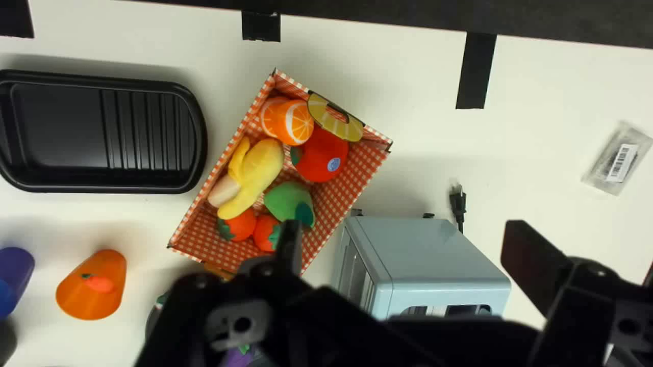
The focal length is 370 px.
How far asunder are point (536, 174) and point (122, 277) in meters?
0.688

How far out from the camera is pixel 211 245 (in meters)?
0.521

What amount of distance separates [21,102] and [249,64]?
282mm

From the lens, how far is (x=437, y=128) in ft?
1.930

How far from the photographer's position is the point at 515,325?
94 mm

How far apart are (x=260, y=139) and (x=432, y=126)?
26.6cm

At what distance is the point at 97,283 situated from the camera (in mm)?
520

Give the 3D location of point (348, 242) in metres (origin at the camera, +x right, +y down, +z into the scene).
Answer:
(0.030, 0.086, 0.552)

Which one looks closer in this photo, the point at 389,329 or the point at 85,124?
the point at 389,329

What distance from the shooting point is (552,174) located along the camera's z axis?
666 millimetres

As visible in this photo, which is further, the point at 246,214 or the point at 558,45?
the point at 558,45

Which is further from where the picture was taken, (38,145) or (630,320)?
(38,145)

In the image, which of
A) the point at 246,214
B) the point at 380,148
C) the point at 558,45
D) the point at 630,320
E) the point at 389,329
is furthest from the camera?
the point at 558,45

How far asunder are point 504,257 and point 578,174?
0.645 meters

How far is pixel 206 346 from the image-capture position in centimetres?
8.9

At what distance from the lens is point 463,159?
619mm

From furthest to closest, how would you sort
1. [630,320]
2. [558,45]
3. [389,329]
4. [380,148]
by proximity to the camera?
1. [558,45]
2. [380,148]
3. [630,320]
4. [389,329]

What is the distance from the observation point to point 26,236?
52.9 centimetres

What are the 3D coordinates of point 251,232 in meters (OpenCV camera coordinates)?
(-0.109, 0.068, 0.533)

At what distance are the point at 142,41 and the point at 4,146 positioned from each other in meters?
0.217

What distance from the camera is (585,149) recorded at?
2.166 ft

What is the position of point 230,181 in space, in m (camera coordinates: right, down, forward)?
(-0.130, -0.003, 0.496)

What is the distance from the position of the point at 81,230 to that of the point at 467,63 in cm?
61.4
